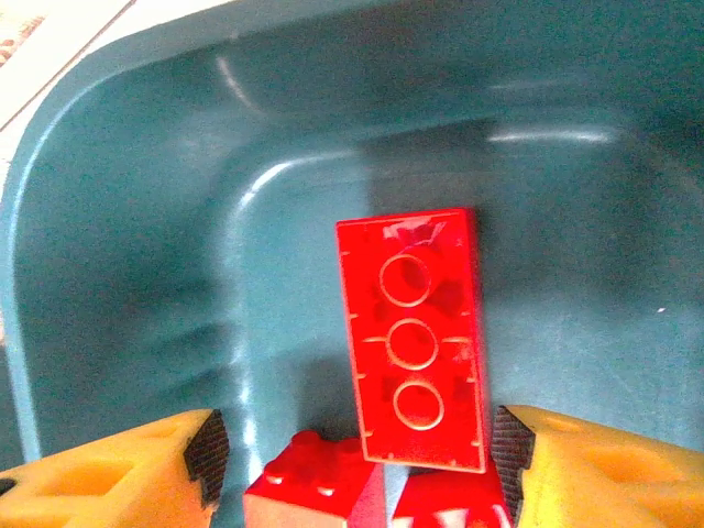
Input: I'd like the distance from the camera to the spot at x=462, y=348.
Output: Roughly 10.1cm.
Input: I'd like the distance from the camera to the spot at x=503, y=322.
Output: Roughly 11.7cm.
Input: I'd like the distance from the camera to the spot at x=197, y=305.
Output: Roughly 13.5cm.
